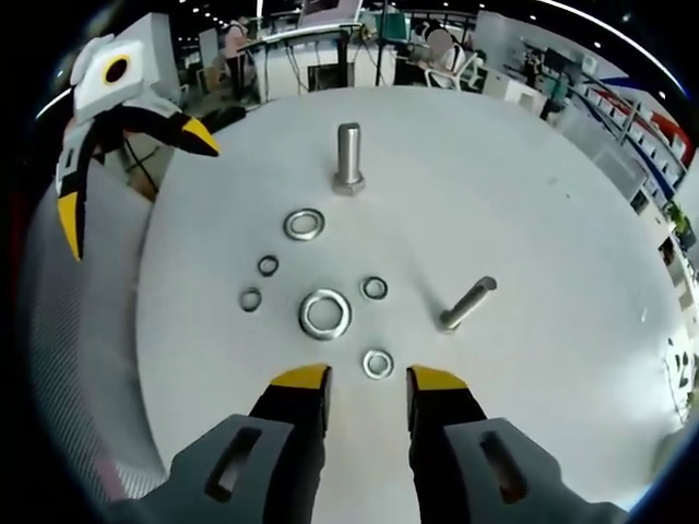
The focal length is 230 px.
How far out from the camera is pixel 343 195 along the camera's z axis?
8.18 inches

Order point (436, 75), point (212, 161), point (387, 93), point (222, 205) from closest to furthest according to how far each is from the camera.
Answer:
point (222, 205) → point (212, 161) → point (387, 93) → point (436, 75)

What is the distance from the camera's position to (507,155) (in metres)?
0.291

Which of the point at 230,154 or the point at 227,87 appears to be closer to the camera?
the point at 230,154

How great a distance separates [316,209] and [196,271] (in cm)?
12.0

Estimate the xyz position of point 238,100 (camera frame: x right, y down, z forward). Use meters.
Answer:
(-1.738, -2.405, 2.392)

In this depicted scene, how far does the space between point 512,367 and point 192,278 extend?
0.843 feet

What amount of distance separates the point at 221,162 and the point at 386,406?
0.326 metres

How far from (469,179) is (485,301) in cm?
15.7

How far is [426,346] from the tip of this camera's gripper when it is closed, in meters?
0.043

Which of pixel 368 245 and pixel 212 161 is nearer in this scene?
pixel 368 245

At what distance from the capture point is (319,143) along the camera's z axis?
0.865 ft

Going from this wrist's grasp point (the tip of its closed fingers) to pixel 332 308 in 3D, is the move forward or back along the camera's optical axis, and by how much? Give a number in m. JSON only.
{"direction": "forward", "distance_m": 0.025}

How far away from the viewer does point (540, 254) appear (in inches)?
7.19

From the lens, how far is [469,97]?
48.4cm

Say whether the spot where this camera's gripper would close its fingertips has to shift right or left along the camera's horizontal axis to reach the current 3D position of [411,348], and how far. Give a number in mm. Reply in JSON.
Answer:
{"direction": "right", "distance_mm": 29}

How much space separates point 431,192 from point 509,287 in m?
0.119

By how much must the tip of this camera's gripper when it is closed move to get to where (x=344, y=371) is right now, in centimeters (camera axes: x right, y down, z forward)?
(-1.2, 0.1, 0.4)

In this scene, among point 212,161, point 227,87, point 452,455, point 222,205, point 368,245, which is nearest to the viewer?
point 452,455

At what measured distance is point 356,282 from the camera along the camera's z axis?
0.162m

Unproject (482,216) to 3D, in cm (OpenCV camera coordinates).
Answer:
(12.3, -5.0, 20.4)

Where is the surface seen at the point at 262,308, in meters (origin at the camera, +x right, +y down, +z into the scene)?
(-0.066, 0.029, 0.148)

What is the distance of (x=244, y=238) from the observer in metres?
0.180

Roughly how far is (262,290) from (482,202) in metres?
0.226

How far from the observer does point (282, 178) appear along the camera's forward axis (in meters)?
0.223

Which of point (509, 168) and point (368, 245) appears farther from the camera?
point (509, 168)

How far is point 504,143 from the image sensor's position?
1.045 ft
